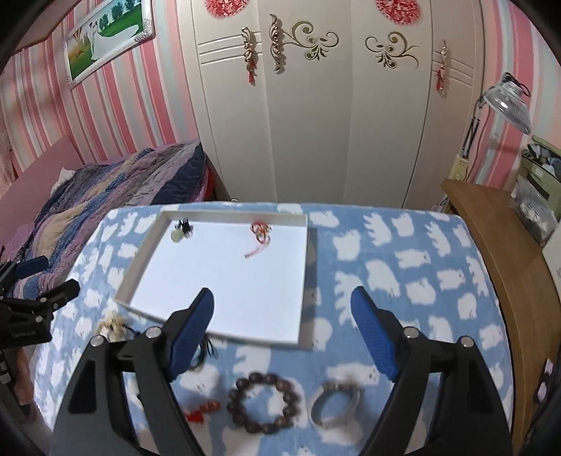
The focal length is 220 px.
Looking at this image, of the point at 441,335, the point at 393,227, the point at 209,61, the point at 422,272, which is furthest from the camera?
the point at 209,61

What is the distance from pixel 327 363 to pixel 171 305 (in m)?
0.268

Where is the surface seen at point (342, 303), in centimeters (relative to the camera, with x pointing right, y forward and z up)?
(9.7, 31.6, -11.5)

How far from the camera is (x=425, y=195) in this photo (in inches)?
44.79

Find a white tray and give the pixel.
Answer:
(303, 252)

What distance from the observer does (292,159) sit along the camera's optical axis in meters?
1.121

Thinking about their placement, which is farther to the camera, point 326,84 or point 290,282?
point 326,84

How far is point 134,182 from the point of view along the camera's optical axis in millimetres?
1073

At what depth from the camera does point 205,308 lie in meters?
0.098

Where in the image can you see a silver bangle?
(335,403)

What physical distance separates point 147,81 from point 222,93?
110.7cm

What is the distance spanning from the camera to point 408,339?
0.066 meters

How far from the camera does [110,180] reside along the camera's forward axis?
118.0 centimetres

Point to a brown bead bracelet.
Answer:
(264, 403)

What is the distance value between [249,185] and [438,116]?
3.828 feet

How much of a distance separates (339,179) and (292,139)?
356mm

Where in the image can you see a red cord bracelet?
(259, 235)

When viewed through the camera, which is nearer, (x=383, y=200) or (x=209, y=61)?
(x=209, y=61)

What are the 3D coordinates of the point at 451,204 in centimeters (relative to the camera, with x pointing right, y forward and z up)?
(56.8, 55.0, 8.7)

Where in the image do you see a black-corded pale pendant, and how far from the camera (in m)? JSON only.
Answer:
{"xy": [180, 232], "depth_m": 0.430}

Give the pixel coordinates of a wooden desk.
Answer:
(508, 259)

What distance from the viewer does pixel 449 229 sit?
39.3cm

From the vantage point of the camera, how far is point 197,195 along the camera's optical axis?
103.2 centimetres
